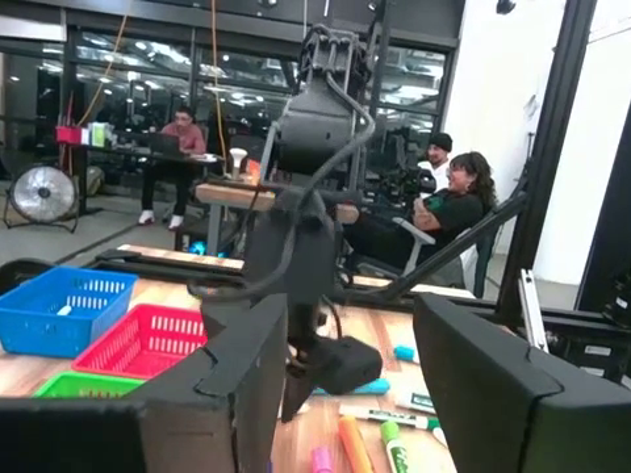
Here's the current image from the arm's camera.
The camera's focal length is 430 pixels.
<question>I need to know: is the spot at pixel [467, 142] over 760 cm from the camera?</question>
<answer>No.</answer>
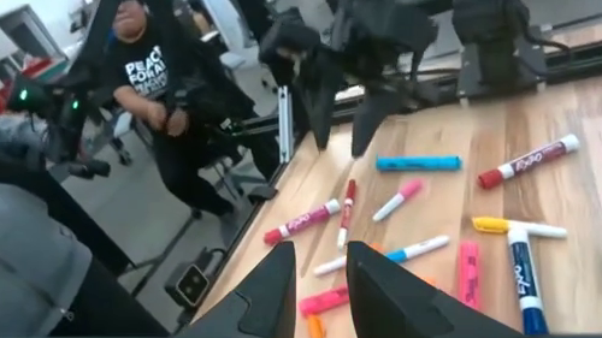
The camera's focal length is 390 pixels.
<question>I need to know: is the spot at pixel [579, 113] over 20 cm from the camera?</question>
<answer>Yes.</answer>
